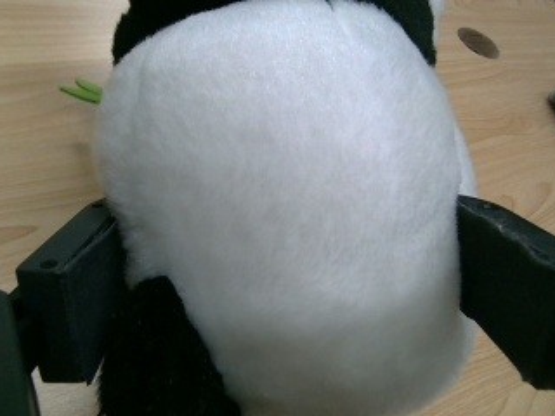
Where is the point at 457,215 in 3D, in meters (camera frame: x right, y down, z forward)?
(0.042, 0.002, 0.091)

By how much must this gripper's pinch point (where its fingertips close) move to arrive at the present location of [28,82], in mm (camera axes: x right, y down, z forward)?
(-137, -76, 81)

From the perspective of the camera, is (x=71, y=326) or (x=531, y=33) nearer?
(x=71, y=326)

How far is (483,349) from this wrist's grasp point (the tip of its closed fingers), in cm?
15.1

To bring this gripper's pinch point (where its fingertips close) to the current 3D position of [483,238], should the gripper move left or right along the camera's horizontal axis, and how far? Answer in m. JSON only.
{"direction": "right", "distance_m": 0.043}

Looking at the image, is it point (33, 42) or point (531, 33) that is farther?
point (531, 33)

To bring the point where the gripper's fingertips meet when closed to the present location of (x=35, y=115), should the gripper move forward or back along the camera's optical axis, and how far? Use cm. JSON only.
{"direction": "forward", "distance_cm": 7.2}

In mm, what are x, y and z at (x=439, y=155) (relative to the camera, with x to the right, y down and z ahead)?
(38, -13, 92)

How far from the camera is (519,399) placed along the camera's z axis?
19.3 cm

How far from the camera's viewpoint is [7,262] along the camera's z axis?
145mm

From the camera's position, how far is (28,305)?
6.5 cm

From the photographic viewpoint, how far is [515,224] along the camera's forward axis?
0.266 ft

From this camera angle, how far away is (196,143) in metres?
0.075

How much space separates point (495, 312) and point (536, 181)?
26.9 cm

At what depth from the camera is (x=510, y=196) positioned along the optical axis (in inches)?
10.95

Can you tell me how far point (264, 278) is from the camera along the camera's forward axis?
0.075 metres

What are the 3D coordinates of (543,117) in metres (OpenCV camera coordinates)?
(0.240, -0.083, 0.358)

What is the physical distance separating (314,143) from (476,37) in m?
0.424

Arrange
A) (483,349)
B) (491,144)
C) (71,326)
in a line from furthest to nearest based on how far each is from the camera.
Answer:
(491,144) > (483,349) > (71,326)

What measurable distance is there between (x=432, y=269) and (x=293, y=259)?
3.2cm

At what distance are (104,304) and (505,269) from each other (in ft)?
0.268

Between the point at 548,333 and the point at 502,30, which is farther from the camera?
the point at 502,30

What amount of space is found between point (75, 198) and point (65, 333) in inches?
4.74

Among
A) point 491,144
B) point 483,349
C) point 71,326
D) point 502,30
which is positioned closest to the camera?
point 71,326

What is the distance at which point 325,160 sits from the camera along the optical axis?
0.075 m

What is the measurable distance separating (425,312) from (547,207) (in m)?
0.260

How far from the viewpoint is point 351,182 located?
0.247ft
